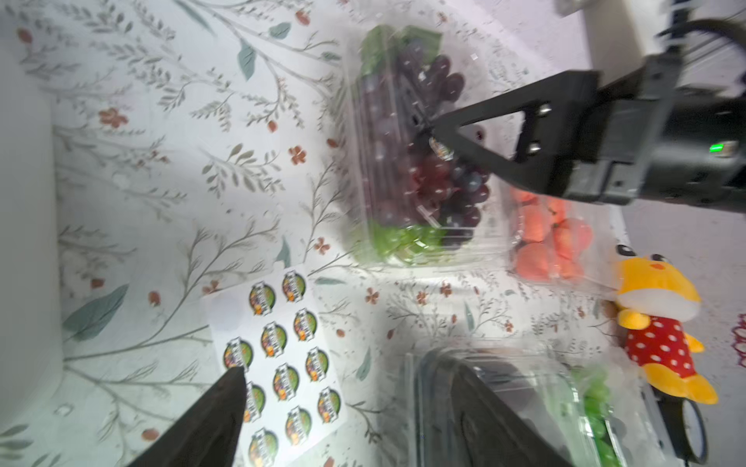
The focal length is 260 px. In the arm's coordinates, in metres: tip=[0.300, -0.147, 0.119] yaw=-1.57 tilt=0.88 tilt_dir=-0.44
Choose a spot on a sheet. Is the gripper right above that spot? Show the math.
Sheet: pixel (283, 356)
Spot straight below the gripper: (285, 348)
Offset right in the picture ≈ -0.001 m
Offset up in the picture ≈ -0.005 m
Picture right, in the arm's axes = (cos(yaw), sin(yaw)) = (cos(-1.57), sin(-1.57)) = (0.001, -1.000)
Picture up, in the arm's axes = (-sin(yaw), cos(yaw)) = (1.000, 0.001)
Move = offset right * picture right + offset up * picture up = -0.001 * (0.001, -1.000) + (-0.005) * (1.000, 0.001) = (-0.005, 0.001) m
Target = tip + move = (0.300, -0.147) + (-0.005, 0.001) = (0.295, -0.146) m
Length of the move = sqrt((-0.005)^2 + 0.001^2) = 0.005 m
Lined up (within 0.02 m)? 0.005 < 0.02, so yes
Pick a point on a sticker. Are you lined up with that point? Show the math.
Sticker: pixel (441, 148)
Spot straight below the gripper: (285, 348)
Offset right in the picture ≈ 0.088 m
Offset up in the picture ≈ 0.134 m
Picture right, in the arm's axes = (cos(yaw), sin(yaw)) = (cos(-1.57), sin(-1.57)) = (0.001, -1.000)
Picture up, in the arm's axes = (-sin(yaw), cos(yaw)) = (1.000, 0.001)
Move = offset right * picture right + offset up * picture up = 0.088 * (0.001, -1.000) + 0.134 * (1.000, 0.001) = (0.134, -0.088) m
Target = tip + move = (0.300, -0.147) + (0.134, -0.088) = (0.434, -0.235) m
Length of the move = sqrt(0.134^2 + (-0.088)^2) = 0.160 m
Lined up (within 0.02 m)? 0.160 >= 0.02, so no
